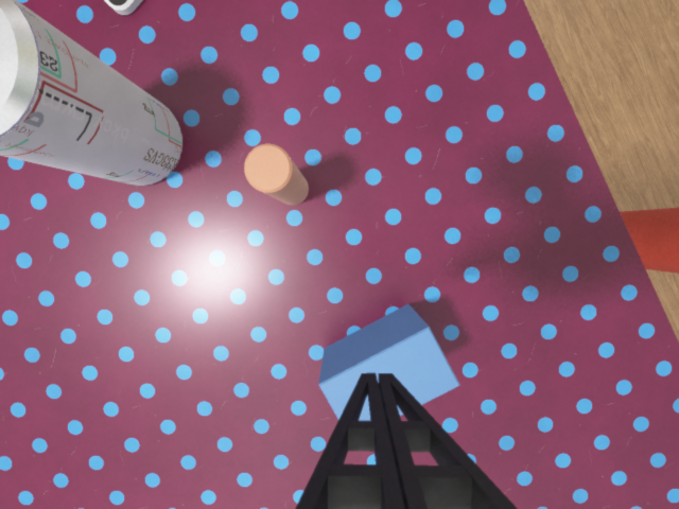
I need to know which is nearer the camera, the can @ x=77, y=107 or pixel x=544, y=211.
the can @ x=77, y=107

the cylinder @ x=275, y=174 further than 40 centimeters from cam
nope

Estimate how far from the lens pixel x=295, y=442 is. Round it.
around 26 centimeters

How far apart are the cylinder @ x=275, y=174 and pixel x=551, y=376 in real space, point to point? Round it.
around 26 centimeters

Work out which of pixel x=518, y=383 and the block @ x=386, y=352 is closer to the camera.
the block @ x=386, y=352

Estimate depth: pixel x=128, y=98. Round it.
around 18 centimeters

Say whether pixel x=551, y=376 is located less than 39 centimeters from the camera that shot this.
yep

